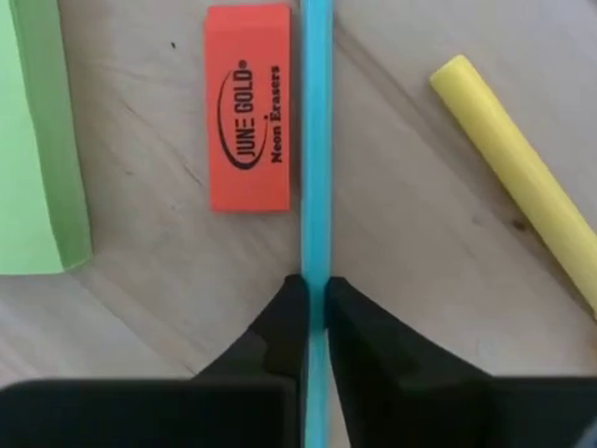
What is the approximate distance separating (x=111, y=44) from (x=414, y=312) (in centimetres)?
10.1

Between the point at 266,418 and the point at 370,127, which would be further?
the point at 370,127

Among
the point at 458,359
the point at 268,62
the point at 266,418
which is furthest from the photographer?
the point at 268,62

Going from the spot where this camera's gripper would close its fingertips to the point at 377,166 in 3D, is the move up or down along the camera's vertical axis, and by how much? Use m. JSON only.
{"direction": "up", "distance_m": 0.034}

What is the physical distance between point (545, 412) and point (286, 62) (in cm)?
8.0

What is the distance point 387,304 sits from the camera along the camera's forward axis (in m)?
0.105

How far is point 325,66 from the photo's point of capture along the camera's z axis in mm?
93

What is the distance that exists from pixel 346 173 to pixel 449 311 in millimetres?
45

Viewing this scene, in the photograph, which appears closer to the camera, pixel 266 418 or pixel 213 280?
pixel 266 418

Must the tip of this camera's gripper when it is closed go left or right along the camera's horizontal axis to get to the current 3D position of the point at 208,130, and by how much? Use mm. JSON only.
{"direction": "left", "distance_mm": 27}

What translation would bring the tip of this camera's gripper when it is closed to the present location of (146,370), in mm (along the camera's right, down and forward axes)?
(-48, 21, 1)

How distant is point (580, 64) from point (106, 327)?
0.442 ft

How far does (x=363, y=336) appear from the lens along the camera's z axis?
72 mm

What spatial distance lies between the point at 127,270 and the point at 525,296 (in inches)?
4.06

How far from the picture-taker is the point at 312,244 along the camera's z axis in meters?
0.100

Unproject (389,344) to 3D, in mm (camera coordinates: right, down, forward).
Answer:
(16, 21, 69)

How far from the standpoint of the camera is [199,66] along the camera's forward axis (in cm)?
9.6

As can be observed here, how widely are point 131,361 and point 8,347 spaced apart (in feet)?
0.120

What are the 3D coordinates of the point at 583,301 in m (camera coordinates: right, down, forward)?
(0.072, 0.020, 0.103)

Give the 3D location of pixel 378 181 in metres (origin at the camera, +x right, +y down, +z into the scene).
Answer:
(0.019, -0.010, 0.099)

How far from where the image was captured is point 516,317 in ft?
0.343

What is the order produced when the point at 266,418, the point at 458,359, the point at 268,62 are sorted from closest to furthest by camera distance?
the point at 266,418
the point at 458,359
the point at 268,62

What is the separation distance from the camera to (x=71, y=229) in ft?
0.309

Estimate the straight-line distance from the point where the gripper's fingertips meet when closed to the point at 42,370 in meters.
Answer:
0.082

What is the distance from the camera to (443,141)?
0.320 ft

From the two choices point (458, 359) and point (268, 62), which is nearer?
point (458, 359)

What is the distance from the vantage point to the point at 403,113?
97 millimetres
